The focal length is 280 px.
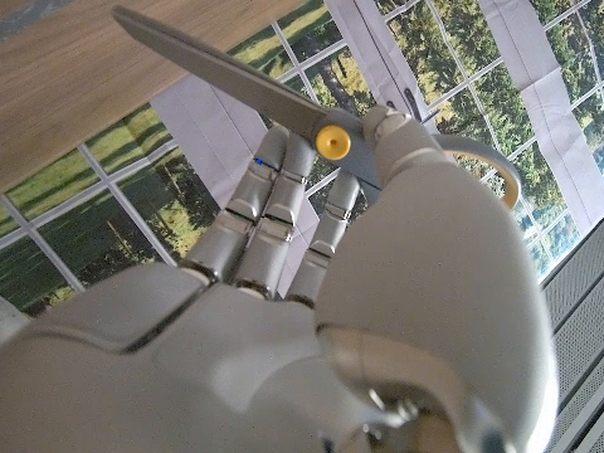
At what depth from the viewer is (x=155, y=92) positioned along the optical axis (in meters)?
0.51

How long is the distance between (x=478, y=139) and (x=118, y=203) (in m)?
0.74

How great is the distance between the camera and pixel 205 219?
559mm

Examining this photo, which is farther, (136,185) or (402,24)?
(402,24)

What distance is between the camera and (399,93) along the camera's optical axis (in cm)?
59.5

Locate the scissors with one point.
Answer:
(233, 82)

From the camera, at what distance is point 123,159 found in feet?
1.73

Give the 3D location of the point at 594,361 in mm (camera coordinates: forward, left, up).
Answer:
(1027, -1252, -536)

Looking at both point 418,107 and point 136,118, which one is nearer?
point 136,118

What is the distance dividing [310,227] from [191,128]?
27.6cm

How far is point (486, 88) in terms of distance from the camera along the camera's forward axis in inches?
24.08

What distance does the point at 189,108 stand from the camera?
21.33 inches

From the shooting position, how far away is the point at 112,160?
0.52 m

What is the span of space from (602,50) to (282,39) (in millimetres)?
853

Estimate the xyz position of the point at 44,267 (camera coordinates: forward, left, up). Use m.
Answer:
(0.515, 0.412, -0.063)

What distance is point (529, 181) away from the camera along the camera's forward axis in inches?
24.64

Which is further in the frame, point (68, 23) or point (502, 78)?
point (502, 78)

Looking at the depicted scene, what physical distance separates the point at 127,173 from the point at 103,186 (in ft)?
0.14
